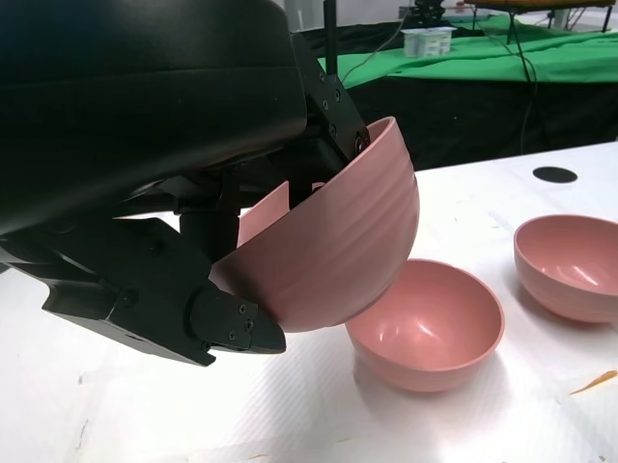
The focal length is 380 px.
The depth of pixel (355, 207) is 4.8 inches.
The depth of pixel (168, 175) is 2.8 inches.
The depth of pixel (14, 276) is 17.2 inches.
The depth of pixel (543, 19) is 47.0 inches.
